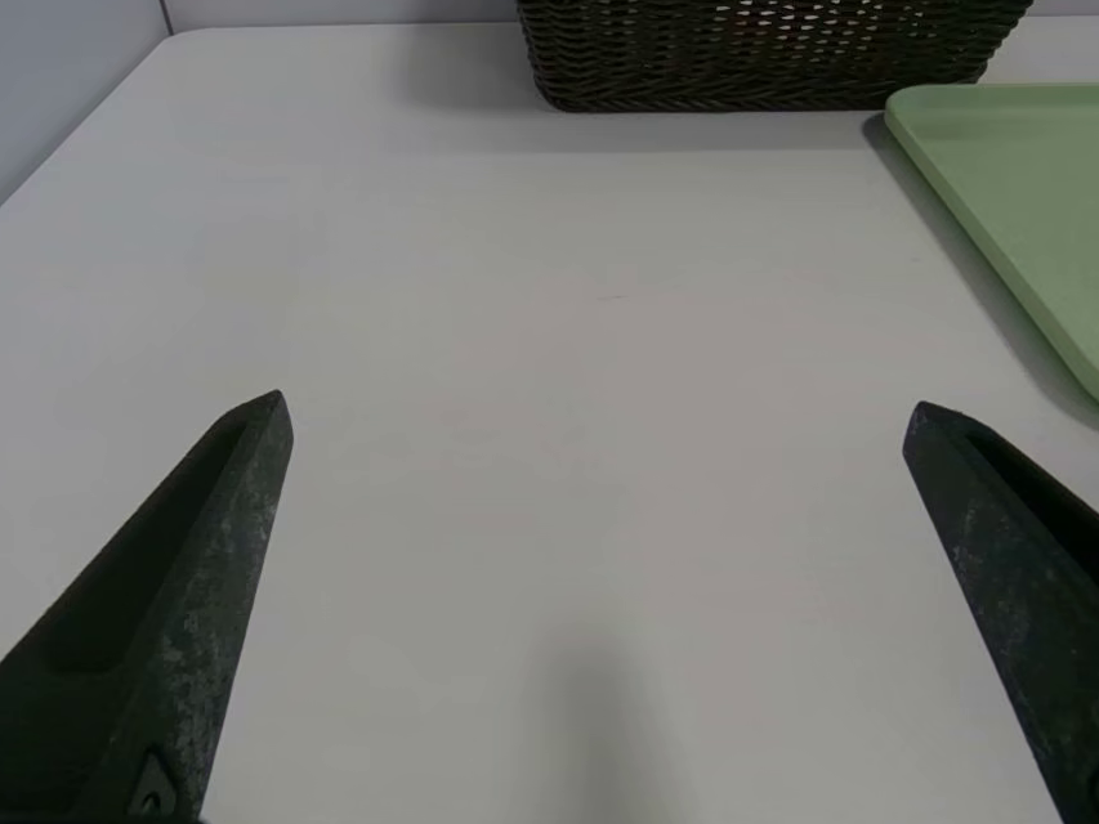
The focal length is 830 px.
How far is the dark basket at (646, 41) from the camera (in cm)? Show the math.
Real size: about 24.1 cm
Edges: (527, 43), (1000, 43)
Size in pixels = 1000 - 527 = 473 px
Depth = focal length * real size / size in pixels = 830 * 24.1 / 473 = 42.3 cm
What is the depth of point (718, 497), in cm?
24.0
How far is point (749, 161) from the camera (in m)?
0.400
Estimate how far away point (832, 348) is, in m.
0.290
